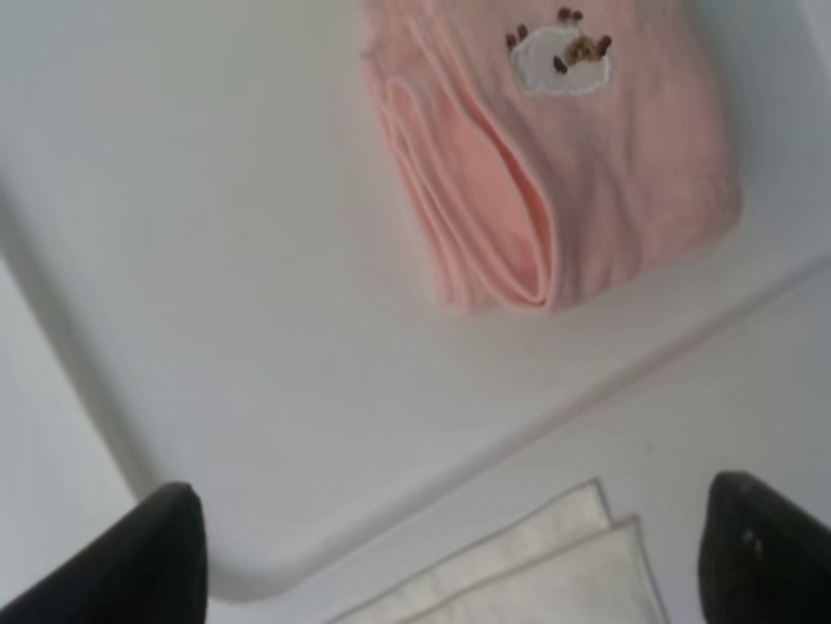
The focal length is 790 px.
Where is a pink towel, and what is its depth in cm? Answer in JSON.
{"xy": [488, 113], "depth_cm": 30.0}
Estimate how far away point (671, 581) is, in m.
0.355
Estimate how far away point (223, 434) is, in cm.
29.9
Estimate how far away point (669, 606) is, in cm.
35.4
